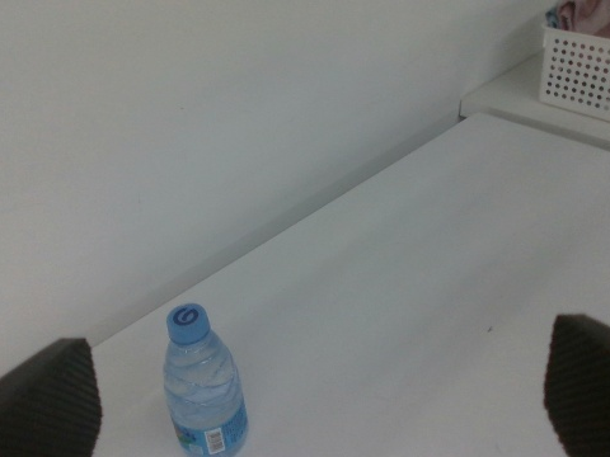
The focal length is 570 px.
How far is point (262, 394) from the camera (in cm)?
57.4
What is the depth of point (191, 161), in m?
0.672
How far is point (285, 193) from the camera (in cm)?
80.3
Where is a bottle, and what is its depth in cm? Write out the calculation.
Pixel: (202, 381)
Endpoints: (165, 387), (238, 374)
Size in pixels = √((238 − 165)² + (387 − 374)²) = 74 px
Real size ≈ 5.9 cm
Depth = focal length × real size / size in pixels = 570 × 5.9 / 74 = 45.4 cm
